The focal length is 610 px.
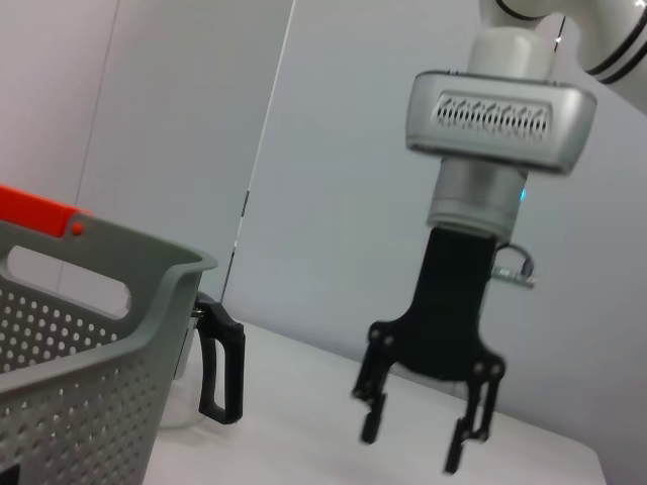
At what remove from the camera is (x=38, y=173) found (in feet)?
1.861

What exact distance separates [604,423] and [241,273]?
58.3 cm

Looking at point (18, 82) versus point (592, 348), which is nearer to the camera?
point (18, 82)

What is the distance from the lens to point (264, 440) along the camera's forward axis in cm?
59.6

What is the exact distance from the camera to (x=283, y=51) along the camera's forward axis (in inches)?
38.51

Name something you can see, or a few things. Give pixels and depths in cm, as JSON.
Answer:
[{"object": "pale grey wall", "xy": [334, 152], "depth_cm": 96.4}]

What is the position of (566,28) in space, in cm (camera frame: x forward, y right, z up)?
(87.4, 35.1, 30.6)

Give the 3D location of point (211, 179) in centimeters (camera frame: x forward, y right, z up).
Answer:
(87.1, -14.8, 9.5)

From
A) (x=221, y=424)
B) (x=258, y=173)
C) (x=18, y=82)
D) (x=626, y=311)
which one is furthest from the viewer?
(x=258, y=173)

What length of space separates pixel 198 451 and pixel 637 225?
65.9 centimetres

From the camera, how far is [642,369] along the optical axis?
0.857 m

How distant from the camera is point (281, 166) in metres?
0.985

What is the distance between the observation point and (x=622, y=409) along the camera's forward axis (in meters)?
0.865

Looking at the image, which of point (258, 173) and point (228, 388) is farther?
point (258, 173)

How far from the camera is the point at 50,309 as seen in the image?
17.26 inches

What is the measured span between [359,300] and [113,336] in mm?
575

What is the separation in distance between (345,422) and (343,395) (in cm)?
8.4

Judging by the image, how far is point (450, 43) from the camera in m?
0.913
